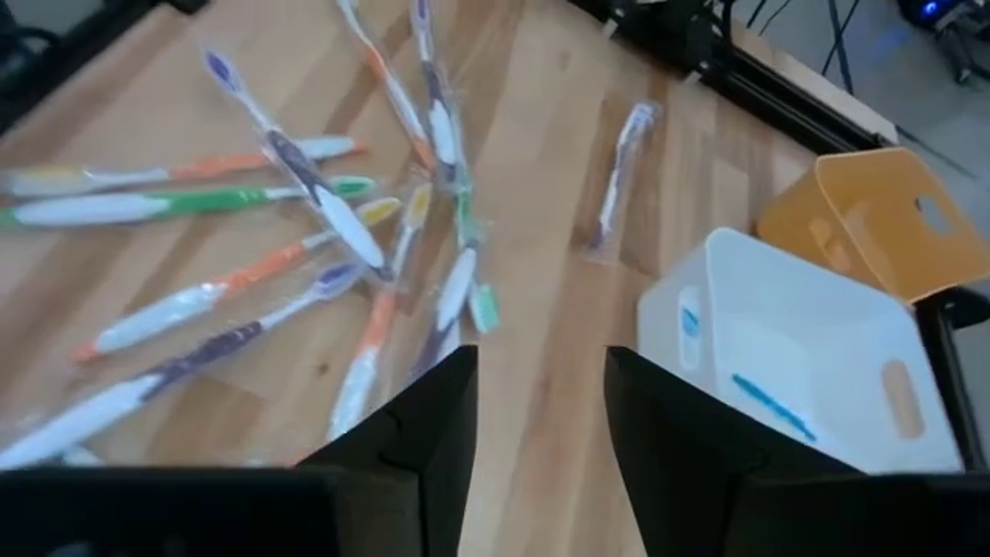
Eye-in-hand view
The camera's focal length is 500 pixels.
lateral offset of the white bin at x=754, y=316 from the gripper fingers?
Right: 20.0 centimeters
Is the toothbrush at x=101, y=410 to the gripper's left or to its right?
Left
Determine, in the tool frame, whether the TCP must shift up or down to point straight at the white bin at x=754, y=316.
Down
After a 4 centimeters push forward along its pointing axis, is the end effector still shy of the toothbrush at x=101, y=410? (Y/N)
Y
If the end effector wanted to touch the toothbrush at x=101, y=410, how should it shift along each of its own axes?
Left: 17.9 centimeters, down: 7.1 centimeters, forward: 8.4 centimeters
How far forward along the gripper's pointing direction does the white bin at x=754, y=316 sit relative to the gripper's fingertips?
27.6 centimeters
